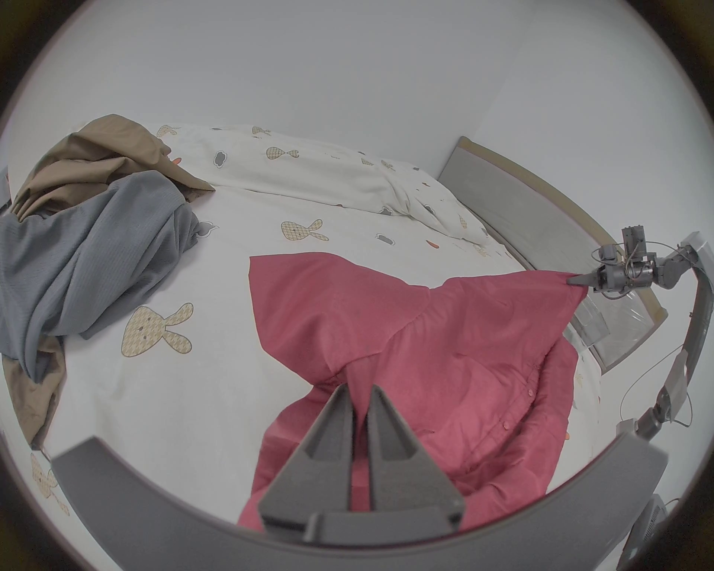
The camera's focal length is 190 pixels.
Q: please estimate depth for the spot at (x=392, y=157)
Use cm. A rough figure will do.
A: I'd say 93cm.
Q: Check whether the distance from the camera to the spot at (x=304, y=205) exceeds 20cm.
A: Yes
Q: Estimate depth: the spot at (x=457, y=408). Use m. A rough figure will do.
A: 0.17m from the camera.
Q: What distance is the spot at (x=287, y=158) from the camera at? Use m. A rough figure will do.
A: 0.39m from the camera.
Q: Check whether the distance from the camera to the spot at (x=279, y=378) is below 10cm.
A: No
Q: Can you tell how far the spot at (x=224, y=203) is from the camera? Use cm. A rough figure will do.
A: 30cm from the camera.
